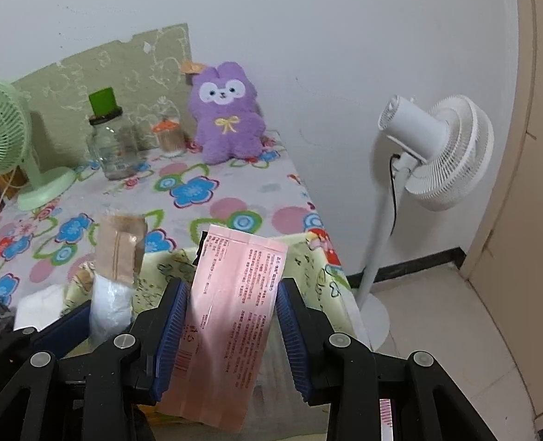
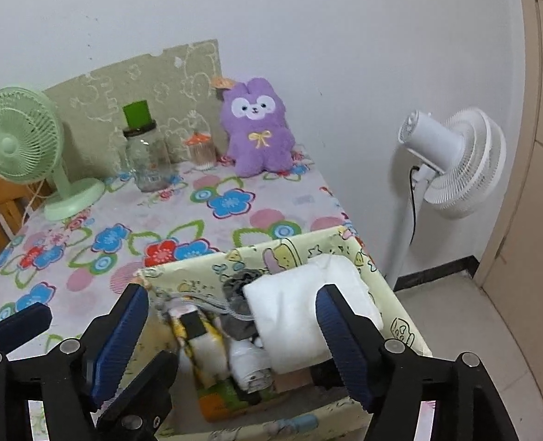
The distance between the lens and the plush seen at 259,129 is 54.5 cm.
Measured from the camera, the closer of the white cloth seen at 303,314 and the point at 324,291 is the point at 324,291.
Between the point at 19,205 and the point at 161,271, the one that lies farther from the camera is the point at 19,205.
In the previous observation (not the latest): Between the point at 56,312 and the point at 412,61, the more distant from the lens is the point at 412,61.
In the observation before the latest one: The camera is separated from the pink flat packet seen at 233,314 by 11.7 cm.
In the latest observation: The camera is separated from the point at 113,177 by 65.7 cm.
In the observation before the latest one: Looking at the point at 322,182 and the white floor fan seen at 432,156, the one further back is the point at 322,182.
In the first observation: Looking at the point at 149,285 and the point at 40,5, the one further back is the point at 40,5.
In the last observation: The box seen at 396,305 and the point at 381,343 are 12.0 cm apart.
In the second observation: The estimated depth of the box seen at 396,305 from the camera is 18.3 cm.
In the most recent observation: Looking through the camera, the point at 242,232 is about 42.4 cm away.
